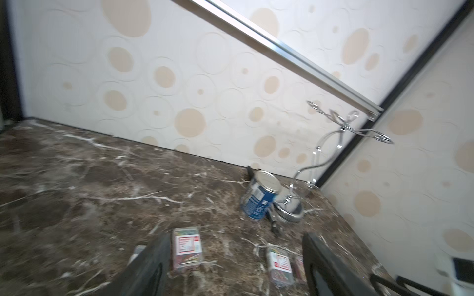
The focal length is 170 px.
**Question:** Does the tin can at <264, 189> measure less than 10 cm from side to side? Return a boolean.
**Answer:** true

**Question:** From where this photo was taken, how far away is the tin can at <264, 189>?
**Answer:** 44.7 cm, roughly.

